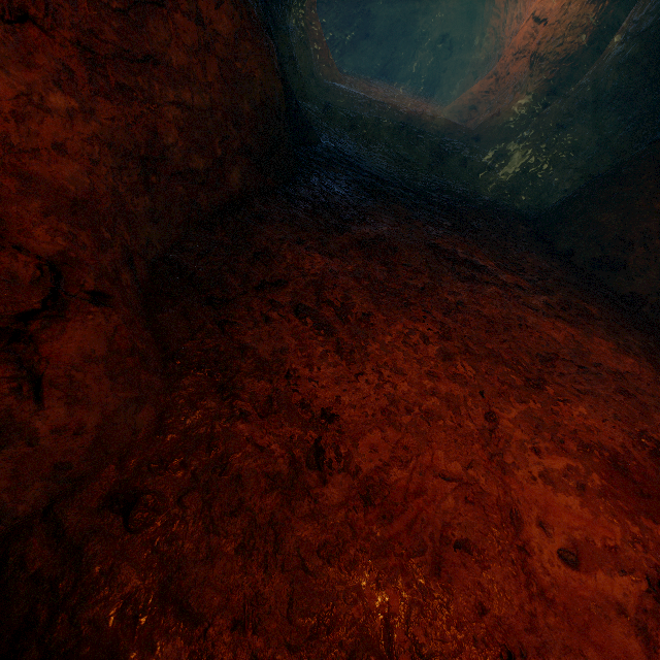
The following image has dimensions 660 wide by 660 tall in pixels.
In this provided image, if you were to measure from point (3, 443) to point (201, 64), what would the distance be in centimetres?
231

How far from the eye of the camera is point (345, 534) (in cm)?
120

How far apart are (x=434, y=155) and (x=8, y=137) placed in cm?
586

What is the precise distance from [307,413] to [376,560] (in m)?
0.62

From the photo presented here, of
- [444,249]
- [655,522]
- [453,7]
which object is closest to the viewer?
[655,522]

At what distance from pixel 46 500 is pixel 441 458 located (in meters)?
1.48

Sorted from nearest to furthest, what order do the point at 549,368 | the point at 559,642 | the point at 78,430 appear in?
the point at 78,430
the point at 559,642
the point at 549,368

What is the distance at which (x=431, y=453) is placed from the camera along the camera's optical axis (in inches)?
60.5

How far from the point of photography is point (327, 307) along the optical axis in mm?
2062

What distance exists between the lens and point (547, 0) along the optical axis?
761 cm

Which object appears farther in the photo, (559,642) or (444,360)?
(444,360)

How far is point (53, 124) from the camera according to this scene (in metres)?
1.24

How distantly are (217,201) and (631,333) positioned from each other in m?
3.61

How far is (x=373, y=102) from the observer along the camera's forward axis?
7242 mm

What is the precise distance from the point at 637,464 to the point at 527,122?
760cm

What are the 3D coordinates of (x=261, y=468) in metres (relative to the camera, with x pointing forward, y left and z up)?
(1.27, 0.26, -0.53)

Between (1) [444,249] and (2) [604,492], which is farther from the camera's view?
(1) [444,249]

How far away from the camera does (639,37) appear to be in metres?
4.76

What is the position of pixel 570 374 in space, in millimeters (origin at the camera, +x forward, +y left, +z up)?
(2238, -1633, -304)

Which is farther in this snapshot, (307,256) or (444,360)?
(307,256)

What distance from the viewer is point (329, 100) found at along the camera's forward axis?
6.82 m

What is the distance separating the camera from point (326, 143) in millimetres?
4465

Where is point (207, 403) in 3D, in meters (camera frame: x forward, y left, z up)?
(1.38, 0.51, -0.31)
